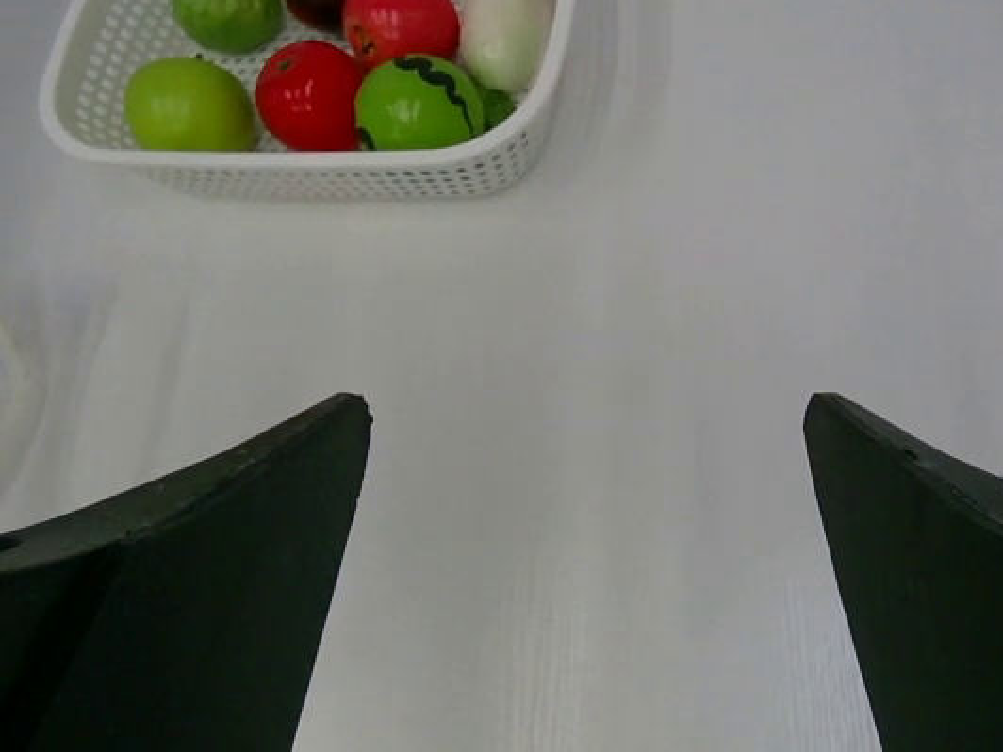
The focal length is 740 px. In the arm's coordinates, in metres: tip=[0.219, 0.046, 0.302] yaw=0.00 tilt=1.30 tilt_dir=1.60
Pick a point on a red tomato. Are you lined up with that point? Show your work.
Red tomato: pixel (400, 12)
Going straight down, the gripper lands at: (652, 555)
Offset right in the picture: about -0.154 m
Offset up in the picture: about 0.339 m
Picture right, in the arm's axes = (cos(yaw), sin(yaw)) = (cos(0.00), sin(0.00)) = (1.000, 0.000)
Picture up, in the arm's axes = (-sin(yaw), cos(yaw)) = (0.000, 1.000)
Move = offset right * picture right + offset up * picture up = -0.154 * (1.000, 0.000) + 0.339 * (0.000, 1.000) = (-0.154, 0.339) m
Target = tip + move = (0.219, 0.046) + (-0.154, 0.339) = (0.065, 0.385) m
Length of the move = sqrt((-0.154)^2 + 0.339^2) = 0.372 m
Lined up (within 0.02 m)? 0.372 >= 0.02, so no
